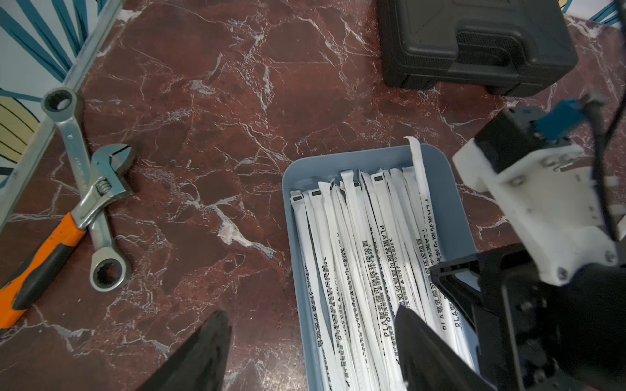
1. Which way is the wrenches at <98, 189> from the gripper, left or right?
left
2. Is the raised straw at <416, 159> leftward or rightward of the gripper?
right
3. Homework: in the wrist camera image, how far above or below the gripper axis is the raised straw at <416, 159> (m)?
up by 0.007
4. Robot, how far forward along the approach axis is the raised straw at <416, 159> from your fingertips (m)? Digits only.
0.178
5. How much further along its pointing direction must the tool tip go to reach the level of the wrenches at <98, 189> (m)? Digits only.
0.143
